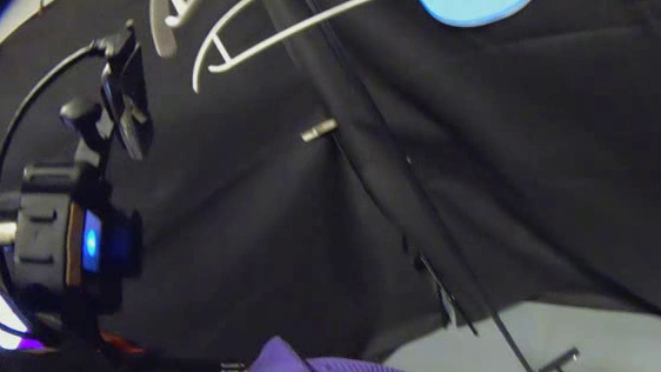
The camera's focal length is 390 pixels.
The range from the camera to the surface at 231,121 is 1104 mm.
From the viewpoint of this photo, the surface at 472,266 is 1151 mm away.
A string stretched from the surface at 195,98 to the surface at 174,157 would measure 223 mm.
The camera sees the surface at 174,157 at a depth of 1176 mm.
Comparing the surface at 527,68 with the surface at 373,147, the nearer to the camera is the surface at 527,68.
